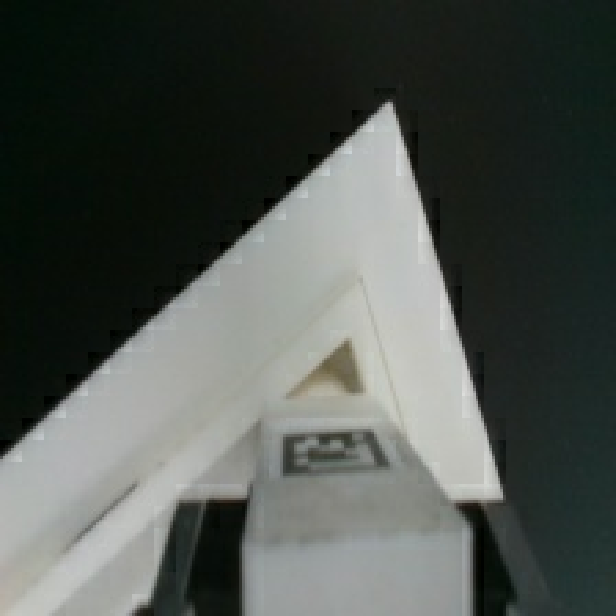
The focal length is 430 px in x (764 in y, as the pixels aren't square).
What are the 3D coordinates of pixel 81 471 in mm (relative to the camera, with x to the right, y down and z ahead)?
(-65, 27, 123)

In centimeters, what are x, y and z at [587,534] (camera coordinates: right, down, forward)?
(10.3, 4.9, 16.3)

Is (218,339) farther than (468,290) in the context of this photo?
No

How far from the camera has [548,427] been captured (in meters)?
0.16

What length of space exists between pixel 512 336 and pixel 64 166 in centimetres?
15.8

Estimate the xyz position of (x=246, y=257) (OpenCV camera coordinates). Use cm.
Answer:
(-1.9, -0.7, 12.1)

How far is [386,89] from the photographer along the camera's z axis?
14.8cm

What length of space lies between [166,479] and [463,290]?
10.4cm

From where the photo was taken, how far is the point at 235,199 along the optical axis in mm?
148

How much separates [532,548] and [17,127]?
19.8cm

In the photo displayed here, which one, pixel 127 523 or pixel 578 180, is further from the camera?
pixel 578 180

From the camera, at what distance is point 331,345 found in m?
0.12

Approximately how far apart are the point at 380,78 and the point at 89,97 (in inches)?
3.81

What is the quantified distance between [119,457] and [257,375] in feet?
0.13

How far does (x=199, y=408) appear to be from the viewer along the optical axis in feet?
0.41

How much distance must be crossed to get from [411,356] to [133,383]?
0.08 meters

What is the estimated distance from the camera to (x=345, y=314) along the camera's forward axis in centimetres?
12.3

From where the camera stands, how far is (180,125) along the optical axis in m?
0.14

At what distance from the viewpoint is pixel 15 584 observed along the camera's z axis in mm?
124

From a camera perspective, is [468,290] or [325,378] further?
[468,290]

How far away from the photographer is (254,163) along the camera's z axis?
0.484 feet
